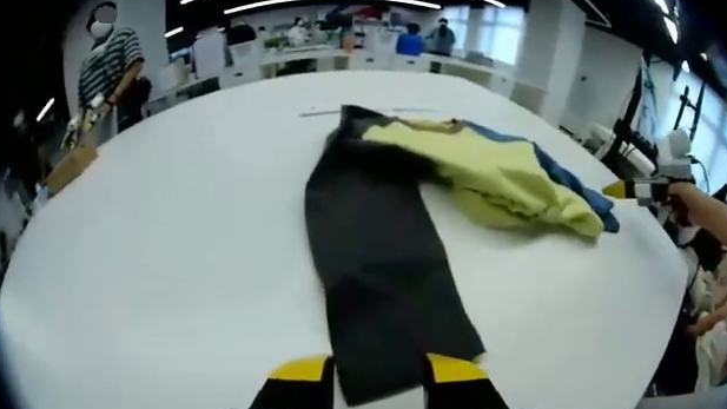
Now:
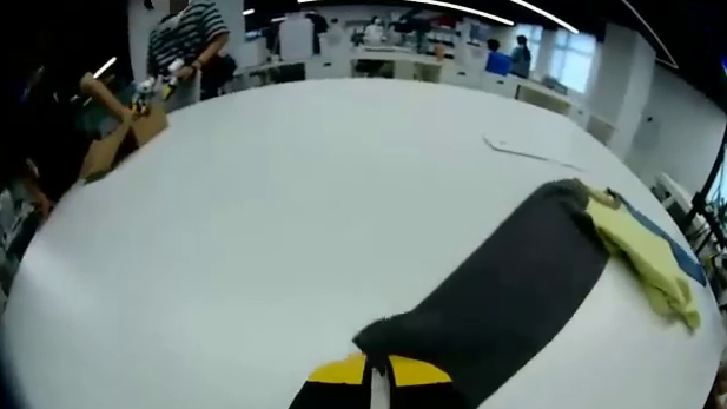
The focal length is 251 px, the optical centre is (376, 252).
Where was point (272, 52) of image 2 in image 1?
[190, 70]
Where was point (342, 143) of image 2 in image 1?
[182, 148]
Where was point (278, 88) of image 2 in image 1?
[174, 110]
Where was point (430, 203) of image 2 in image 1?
[203, 177]
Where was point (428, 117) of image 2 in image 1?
[270, 105]
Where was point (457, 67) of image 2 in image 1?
[367, 55]
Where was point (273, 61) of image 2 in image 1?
[191, 80]
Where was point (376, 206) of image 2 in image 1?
[168, 191]
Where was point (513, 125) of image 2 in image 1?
[364, 90]
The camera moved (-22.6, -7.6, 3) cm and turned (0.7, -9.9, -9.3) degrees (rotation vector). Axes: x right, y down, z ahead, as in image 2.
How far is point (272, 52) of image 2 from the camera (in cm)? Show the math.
Match in image 1: (190, 70)
Lens distortion: too large to triangulate
Estimated depth ≈ 158.3 cm
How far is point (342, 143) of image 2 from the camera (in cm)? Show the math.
Match in image 1: (182, 148)
Lens distortion: too large to triangulate
Estimated depth ≈ 38.5 cm
